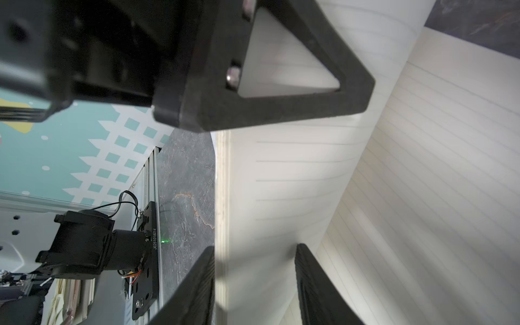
Question: In the left-right direction, how far is the lined page located at (x=286, y=166) from the fingers? [cm] Just the number. Count left as positive.
Answer: -1.4

Question: Teleop check: in the wrist view, should I jog up or down to line up with the lined page located at (x=286, y=166), and how far? [cm] Just the number. Count up as positive.
Answer: 4.5

Question: After going 3 centimeters forward, am I still short of the lined page located at (x=286, y=166)? Answer yes or no.
Answer: No.

